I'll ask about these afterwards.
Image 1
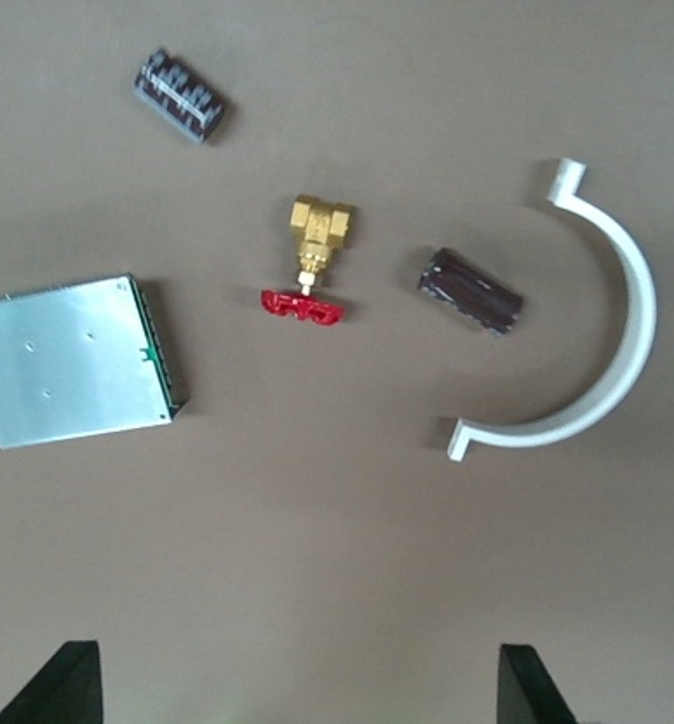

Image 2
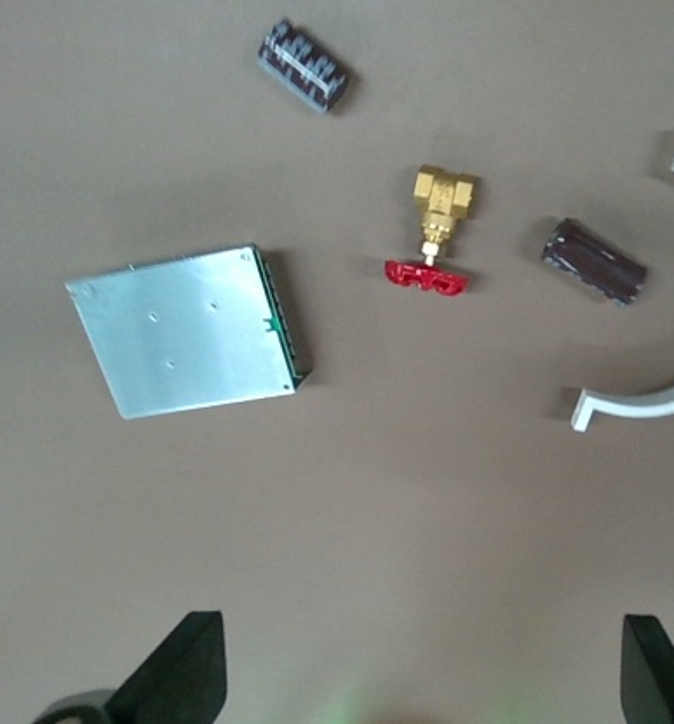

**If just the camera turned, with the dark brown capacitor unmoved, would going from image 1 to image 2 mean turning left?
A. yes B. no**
A. yes

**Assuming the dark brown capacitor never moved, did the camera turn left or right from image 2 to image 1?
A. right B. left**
A. right

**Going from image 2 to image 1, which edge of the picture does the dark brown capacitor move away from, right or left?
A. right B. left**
A. right

